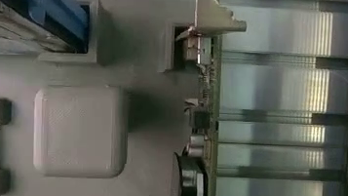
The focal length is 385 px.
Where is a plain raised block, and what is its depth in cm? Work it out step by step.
Pixel: (79, 131)
Edges: (34, 130), (127, 132)
Apparent size = √((127 − 34)² + (132 − 130)²) = 93 px
Physical size ≈ 2.9 cm
Depth = focal length × physical size ÷ apparent size = 385 × 2.9 ÷ 93 = 12.0 cm
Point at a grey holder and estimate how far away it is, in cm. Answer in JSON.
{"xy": [144, 72], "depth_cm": 26.0}
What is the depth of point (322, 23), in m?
0.266
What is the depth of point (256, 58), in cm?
26.7
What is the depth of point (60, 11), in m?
0.166
